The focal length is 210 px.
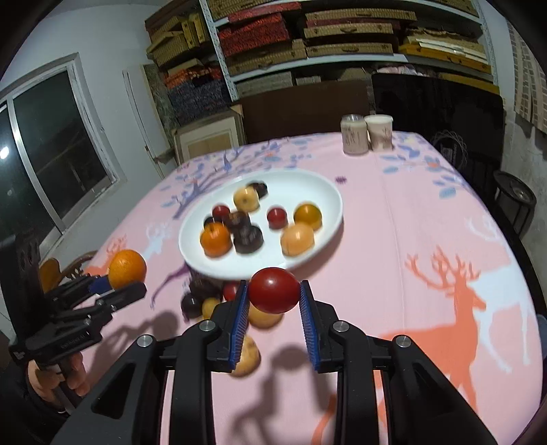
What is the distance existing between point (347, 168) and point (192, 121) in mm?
1559

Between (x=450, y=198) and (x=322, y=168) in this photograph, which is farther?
(x=322, y=168)

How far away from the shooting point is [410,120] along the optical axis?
90.0 centimetres

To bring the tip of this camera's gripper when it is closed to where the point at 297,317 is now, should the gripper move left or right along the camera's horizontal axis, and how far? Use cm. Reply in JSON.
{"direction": "right", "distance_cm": 2.3}

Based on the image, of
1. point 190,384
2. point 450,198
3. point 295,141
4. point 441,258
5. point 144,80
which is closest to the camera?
point 190,384

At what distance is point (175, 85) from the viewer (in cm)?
127.8

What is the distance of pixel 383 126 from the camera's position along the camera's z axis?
0.39 m

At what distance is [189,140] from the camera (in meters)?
1.43

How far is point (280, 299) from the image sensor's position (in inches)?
4.36

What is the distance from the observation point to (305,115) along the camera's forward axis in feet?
3.85

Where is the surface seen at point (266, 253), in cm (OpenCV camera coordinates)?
(-1.1, 2.6, 28.0)

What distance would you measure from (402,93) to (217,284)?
4.199ft

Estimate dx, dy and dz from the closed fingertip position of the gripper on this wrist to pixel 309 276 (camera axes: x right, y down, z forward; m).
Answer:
(0.040, 0.015, 0.116)

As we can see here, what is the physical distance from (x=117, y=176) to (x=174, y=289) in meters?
1.41

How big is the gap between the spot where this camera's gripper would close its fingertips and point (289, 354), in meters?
0.10

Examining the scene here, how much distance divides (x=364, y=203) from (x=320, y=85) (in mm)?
1110

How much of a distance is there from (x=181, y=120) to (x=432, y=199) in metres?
1.85

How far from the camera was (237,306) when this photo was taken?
9.9 cm

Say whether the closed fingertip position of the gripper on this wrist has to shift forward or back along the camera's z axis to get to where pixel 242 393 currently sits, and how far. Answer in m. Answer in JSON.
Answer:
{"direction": "forward", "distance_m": 0.027}

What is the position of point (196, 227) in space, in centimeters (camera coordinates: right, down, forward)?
(-13.5, -1.0, 34.5)

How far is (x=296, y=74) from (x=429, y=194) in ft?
4.07

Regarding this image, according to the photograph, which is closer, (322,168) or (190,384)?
(190,384)

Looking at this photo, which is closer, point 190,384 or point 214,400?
point 190,384

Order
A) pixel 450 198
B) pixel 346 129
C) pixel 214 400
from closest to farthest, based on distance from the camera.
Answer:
pixel 214 400
pixel 450 198
pixel 346 129

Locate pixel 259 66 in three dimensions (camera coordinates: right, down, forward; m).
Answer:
(-0.097, -1.056, 1.028)

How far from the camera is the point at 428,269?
199 mm

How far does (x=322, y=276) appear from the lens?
0.788 ft
